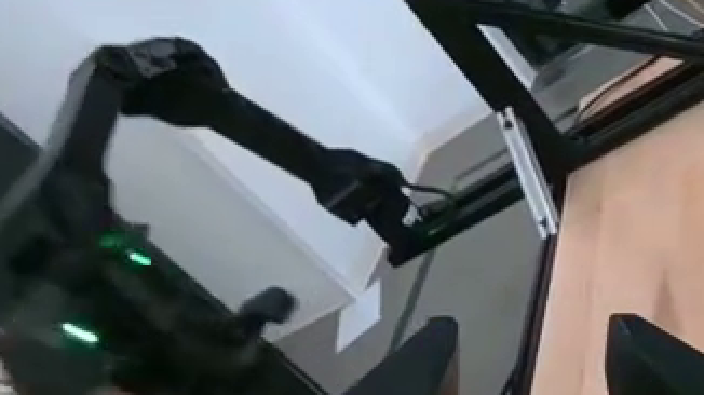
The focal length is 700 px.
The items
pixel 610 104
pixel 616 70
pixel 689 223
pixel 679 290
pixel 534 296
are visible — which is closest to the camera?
pixel 679 290

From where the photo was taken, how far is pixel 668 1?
97.0cm

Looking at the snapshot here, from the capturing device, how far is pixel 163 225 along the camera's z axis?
3.371 m

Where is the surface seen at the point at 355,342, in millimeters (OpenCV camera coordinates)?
(24, 636, 3104)

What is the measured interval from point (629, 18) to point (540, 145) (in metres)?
0.387

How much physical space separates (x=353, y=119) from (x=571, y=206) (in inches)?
116.22

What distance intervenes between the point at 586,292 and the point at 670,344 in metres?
0.532

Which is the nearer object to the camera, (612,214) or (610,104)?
(612,214)

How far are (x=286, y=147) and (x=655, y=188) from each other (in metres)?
0.433

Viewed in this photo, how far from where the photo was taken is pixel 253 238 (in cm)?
336.2

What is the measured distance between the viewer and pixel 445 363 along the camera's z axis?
8.3cm

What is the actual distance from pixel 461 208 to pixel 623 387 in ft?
2.702

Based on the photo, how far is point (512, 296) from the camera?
2.222 feet

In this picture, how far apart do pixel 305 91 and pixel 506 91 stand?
2.851m

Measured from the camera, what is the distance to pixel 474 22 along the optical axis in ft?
2.403

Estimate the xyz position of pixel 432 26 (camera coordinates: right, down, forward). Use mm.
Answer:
(87, -180, 743)

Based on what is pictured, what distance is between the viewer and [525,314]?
0.639m

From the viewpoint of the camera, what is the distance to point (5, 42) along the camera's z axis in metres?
3.086

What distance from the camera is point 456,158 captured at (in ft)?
12.184

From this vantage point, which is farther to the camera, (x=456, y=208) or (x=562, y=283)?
(x=456, y=208)

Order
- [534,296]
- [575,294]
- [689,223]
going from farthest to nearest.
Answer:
[534,296] > [575,294] > [689,223]

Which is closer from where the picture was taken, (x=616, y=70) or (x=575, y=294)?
(x=575, y=294)

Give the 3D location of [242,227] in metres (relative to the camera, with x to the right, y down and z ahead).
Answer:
(-0.480, 0.142, 3.346)
